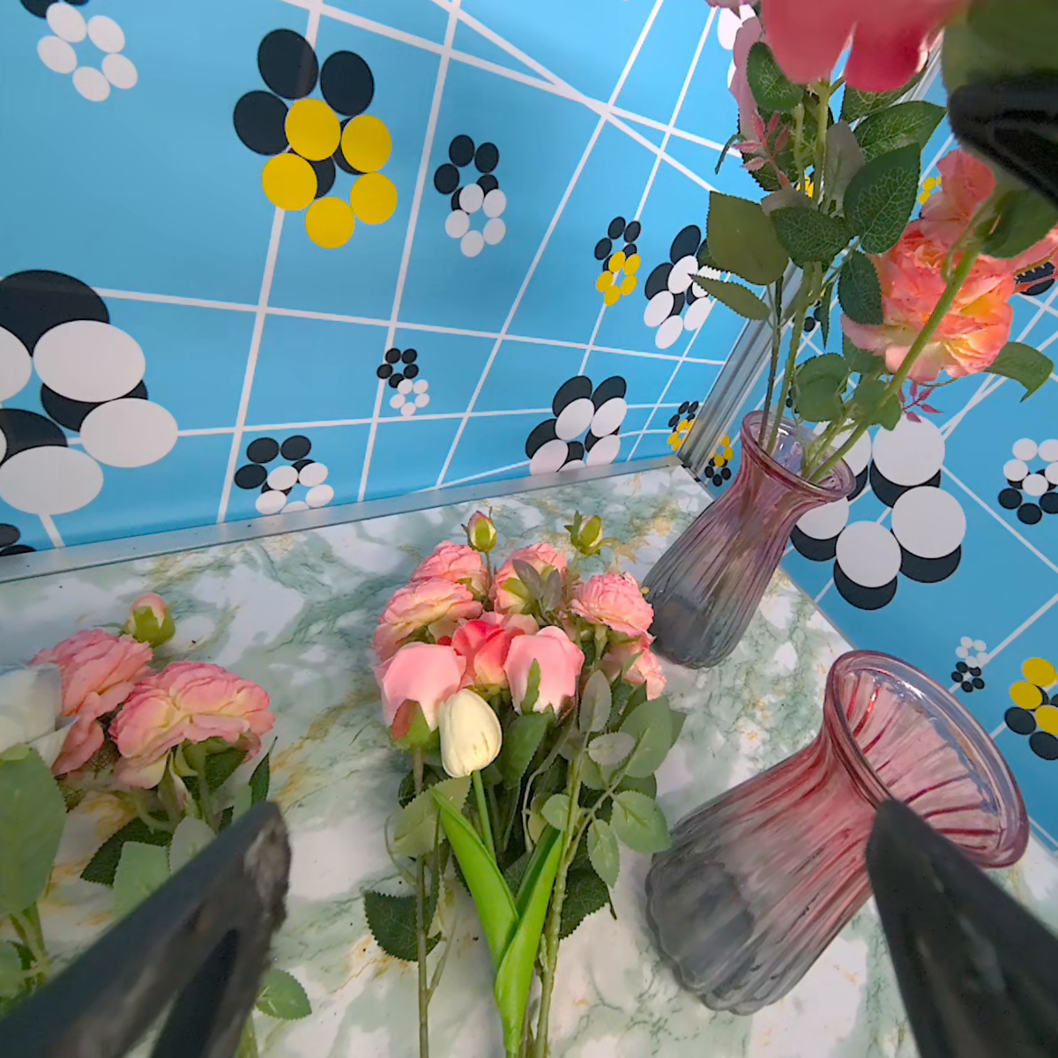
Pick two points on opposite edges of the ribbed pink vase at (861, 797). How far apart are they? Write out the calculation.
Actual size ~ 22.6 cm
Edges: (648, 921), (981, 728)
Size in the image = sqrt((981 - 648)**2 + (921 - 728)**2) = 385 px
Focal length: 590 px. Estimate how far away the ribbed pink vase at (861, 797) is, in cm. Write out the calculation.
Depth = focal length * actual size / size in the image = 590 * 22.6 / 385 = 34.6 cm
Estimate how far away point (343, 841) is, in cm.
35.6
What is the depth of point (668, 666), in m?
0.565
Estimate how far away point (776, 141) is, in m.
0.287
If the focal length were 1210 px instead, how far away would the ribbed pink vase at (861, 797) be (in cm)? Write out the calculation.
Depth = focal length * actual size / size in the image = 1210 * 22.6 / 385 = 71.0 cm
